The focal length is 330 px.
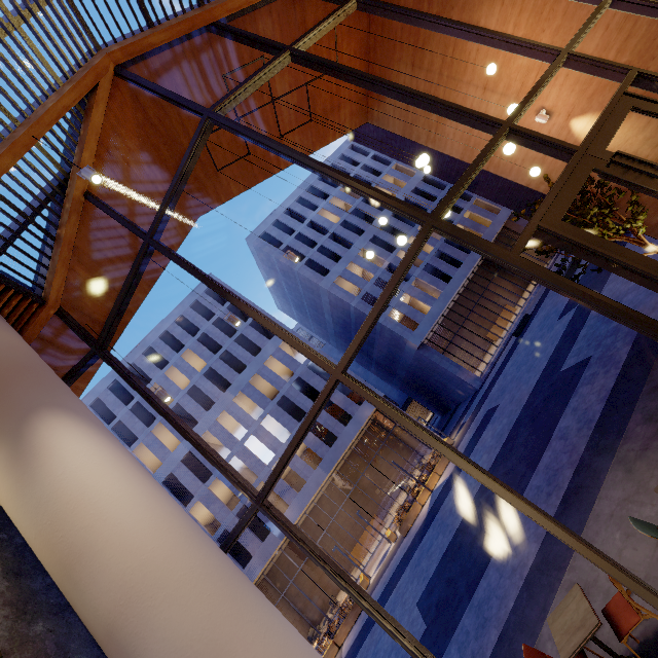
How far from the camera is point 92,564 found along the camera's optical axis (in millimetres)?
3105

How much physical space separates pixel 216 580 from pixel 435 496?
738 inches

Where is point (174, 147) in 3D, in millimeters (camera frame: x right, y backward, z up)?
(-3709, -7887, 4350)

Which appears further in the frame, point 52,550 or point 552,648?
point 552,648

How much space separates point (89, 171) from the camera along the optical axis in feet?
15.0

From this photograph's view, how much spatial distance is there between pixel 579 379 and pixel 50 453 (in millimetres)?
13436

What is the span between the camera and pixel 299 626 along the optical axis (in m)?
26.1

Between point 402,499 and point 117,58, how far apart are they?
100 ft

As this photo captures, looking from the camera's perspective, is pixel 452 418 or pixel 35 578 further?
pixel 452 418

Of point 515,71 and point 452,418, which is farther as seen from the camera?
point 452,418

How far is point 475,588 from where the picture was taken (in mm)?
8852

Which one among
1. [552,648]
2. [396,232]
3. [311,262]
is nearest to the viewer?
[552,648]

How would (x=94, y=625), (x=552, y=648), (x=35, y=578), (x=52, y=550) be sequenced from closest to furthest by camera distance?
(x=94, y=625)
(x=52, y=550)
(x=35, y=578)
(x=552, y=648)

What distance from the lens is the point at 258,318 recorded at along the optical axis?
4746 millimetres

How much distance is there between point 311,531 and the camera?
30.3m

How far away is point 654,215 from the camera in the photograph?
7805mm

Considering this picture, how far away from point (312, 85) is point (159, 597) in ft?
34.4

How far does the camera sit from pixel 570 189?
402cm

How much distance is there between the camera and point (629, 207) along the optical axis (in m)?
6.94

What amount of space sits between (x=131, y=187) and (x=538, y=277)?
8101mm

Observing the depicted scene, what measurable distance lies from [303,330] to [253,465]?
117ft

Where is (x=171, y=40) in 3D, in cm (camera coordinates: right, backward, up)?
(-297, -619, 543)

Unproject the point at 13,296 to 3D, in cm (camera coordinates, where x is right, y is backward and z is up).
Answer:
(-548, -572, 56)
